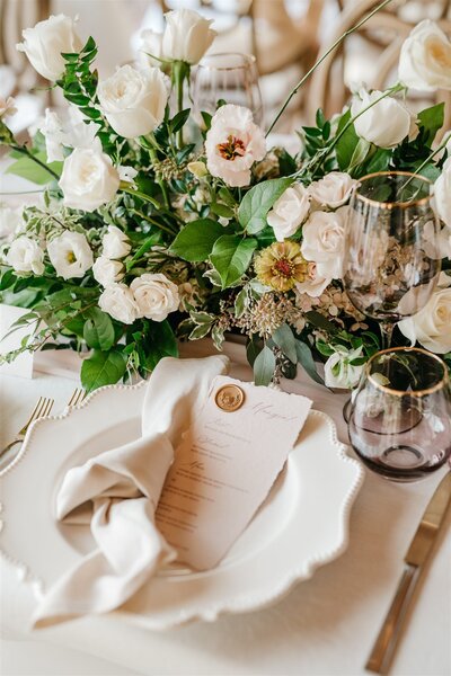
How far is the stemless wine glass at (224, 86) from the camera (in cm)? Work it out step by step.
Opposite edges: (206, 56), (260, 125)
Real size ≈ 18.1 cm
Size in pixels = sqrt((260 - 206)^2 + (125 - 56)^2) = 88 px
Focal length ≈ 720 px
Distance = focal length * real size / size in pixels = 720 * 18.1 / 88 = 148.1 cm
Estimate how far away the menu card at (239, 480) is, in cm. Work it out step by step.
Opposite edges: (265, 387), (177, 562)
Real size ≈ 22.6 cm
Size in pixels = sqrt((265 - 177)^2 + (562 - 387)^2) = 196 px
Distance = focal length * real size / size in pixels = 720 * 22.6 / 196 = 83.0 cm
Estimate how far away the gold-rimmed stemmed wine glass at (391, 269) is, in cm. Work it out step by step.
Opposite edges: (389, 171), (389, 346)
Real size ≈ 20.0 cm
Size in pixels = 346 - 171 = 175 px
Distance = focal length * real size / size in pixels = 720 * 20.0 / 175 = 82.3 cm
